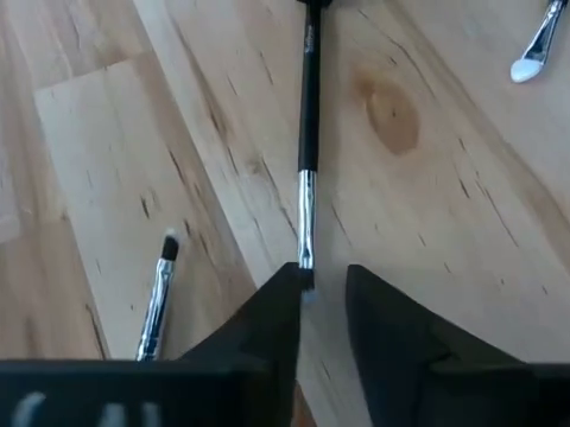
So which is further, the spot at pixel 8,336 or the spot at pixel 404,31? The spot at pixel 404,31.
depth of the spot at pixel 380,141 0.127 m.
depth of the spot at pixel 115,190 0.122 m.
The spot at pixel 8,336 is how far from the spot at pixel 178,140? 0.074 m.
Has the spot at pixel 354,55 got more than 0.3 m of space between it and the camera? No.
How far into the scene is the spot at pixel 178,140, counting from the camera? 0.128 m.
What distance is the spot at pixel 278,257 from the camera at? 0.114 m.
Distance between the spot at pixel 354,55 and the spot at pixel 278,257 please 0.080 m.
